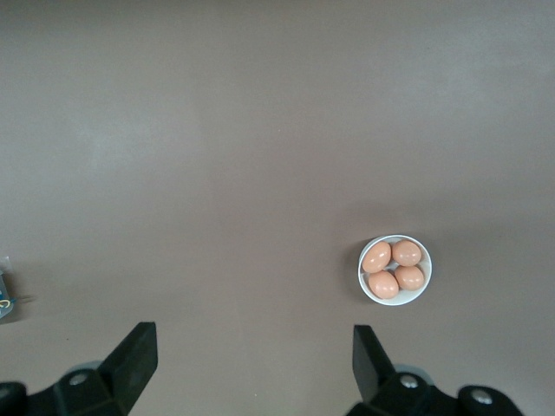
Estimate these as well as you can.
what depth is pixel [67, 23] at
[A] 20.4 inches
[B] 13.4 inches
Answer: [A]
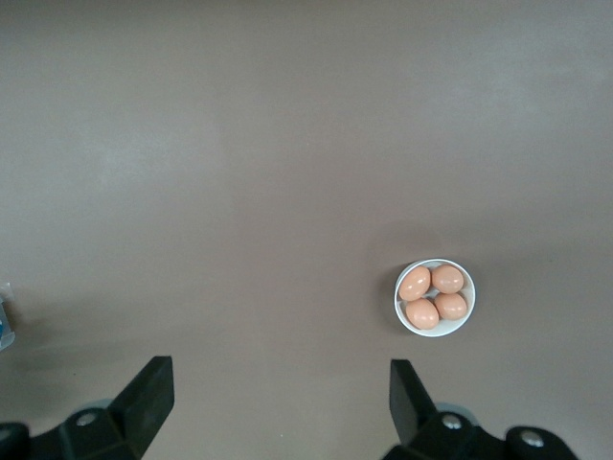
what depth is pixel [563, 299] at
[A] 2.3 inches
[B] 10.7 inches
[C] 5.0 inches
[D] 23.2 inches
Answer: [D]
